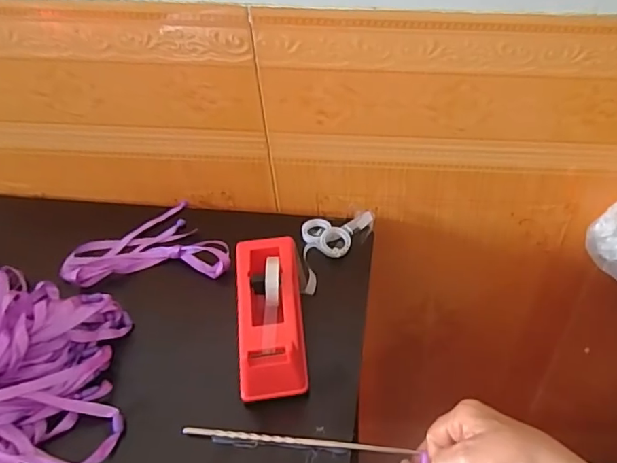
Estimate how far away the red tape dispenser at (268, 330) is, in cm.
50.1
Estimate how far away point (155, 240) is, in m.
0.578
